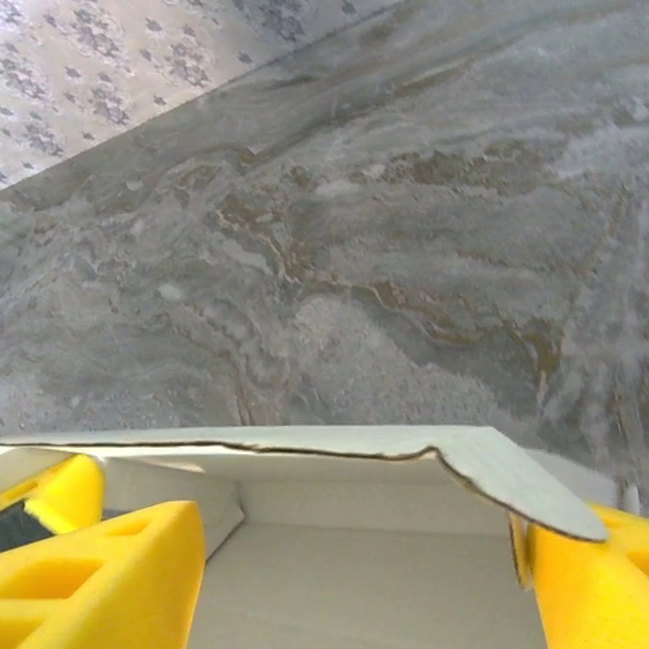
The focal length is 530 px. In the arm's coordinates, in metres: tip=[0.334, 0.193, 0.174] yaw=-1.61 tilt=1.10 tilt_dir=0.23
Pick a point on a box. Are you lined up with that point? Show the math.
Box: at (364, 537)
Going straight down, the gripper lands at: (552, 606)
Gap right in the picture ≈ -0.077 m
Gap up in the picture ≈ 0.034 m
Picture right, in the arm's axes = (cos(yaw), sin(yaw)) = (cos(-1.61), sin(-1.61)) = (-0.039, -0.999)
Picture up, in the arm's axes = (-sin(yaw), cos(yaw)) = (0.999, -0.039)
Move = gap right × picture right + gap up × picture up = -0.077 × (-0.039, -0.999) + 0.034 × (0.999, -0.039) = (0.037, 0.076) m
Goal = tip + move = (0.334, 0.193) + (0.037, 0.076) = (0.371, 0.269) m
Length of the move = √(0.037² + 0.076²) = 0.085 m
Lined up (within 0.02 m)? 0.085 ≥ 0.02, so no
